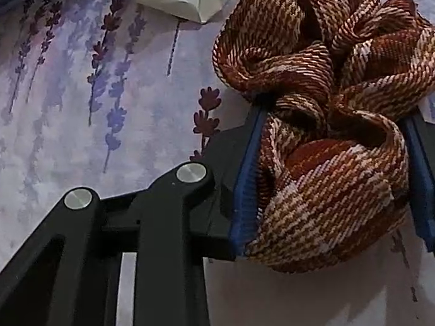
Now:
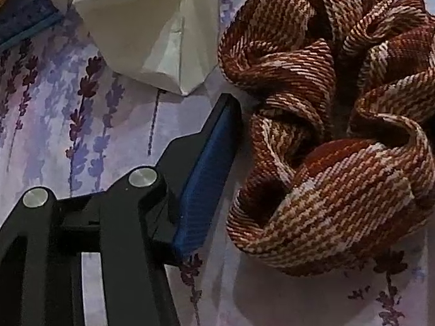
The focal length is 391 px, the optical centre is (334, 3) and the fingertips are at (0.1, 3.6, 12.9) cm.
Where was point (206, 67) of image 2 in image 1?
out of view
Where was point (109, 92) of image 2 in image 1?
[132, 25]
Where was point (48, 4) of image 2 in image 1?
out of view
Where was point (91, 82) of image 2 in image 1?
[115, 17]
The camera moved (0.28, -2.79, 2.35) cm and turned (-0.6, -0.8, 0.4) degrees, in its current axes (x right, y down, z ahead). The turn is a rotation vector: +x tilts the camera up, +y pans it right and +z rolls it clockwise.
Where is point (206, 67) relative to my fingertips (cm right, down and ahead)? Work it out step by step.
Match in image 1: out of view, so can't triangulate
Depth by eye ≈ 13.7 cm
Right of the camera ≈ -4.7 cm
Down from the camera ≈ 2.4 cm
From the fingertips = (right, down, depth) - fingertips = (-4.7, 2.4, 13.7) - (0.1, 3.6, 12.9) = (-4.8, -1.2, 0.8) cm
If I closed now, would that point be between the fingertips? maybe
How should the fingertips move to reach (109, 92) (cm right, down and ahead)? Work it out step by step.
Match in image 1: (132, 25)
Lens distortion: too large to triangulate
Depth by eye ≈ 13.8 cm
Right of the camera ≈ -9.3 cm
Down from the camera ≈ 3.6 cm
From the fingertips = (right, down, depth) - fingertips = (-9.3, 3.6, 13.8) - (0.1, 3.6, 12.9) = (-9.4, 0.0, 0.9) cm
If I closed now, would that point be between the fingertips? no
